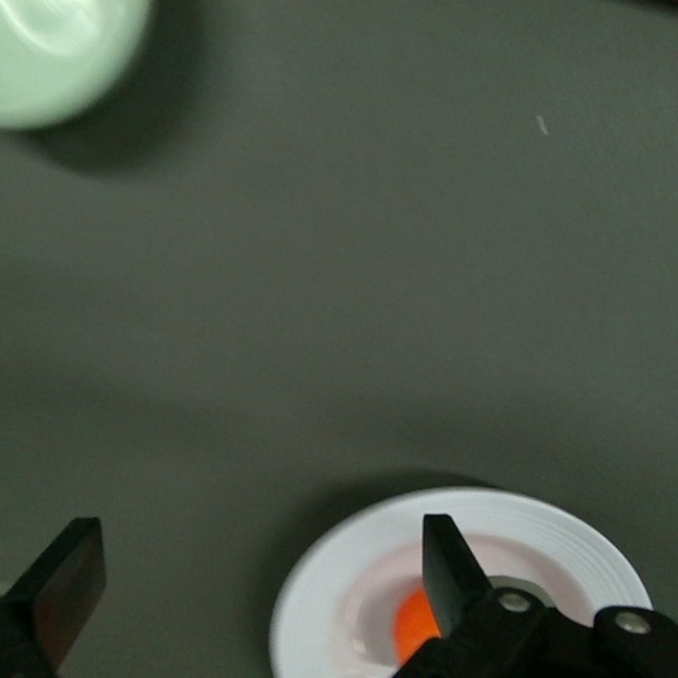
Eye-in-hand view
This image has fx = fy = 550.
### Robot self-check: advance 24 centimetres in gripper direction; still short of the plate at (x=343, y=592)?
No

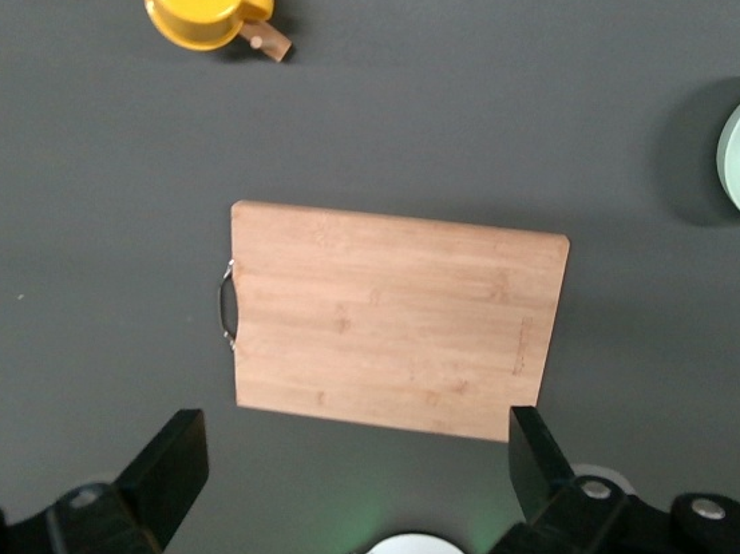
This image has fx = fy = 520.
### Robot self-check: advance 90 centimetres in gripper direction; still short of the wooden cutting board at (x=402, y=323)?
No

